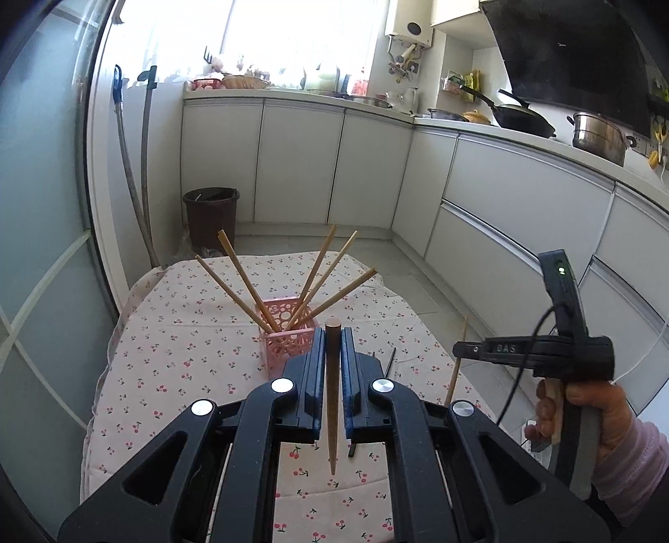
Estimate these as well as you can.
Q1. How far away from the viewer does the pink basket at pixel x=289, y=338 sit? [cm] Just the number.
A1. 31.8

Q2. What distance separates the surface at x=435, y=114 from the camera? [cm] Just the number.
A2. 111.5

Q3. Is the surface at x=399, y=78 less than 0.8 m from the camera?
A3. Nope.

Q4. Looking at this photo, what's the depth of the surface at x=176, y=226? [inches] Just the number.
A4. 41.7

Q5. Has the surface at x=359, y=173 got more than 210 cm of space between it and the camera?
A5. Nope.

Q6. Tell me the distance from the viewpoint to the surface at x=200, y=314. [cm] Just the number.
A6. 44.4

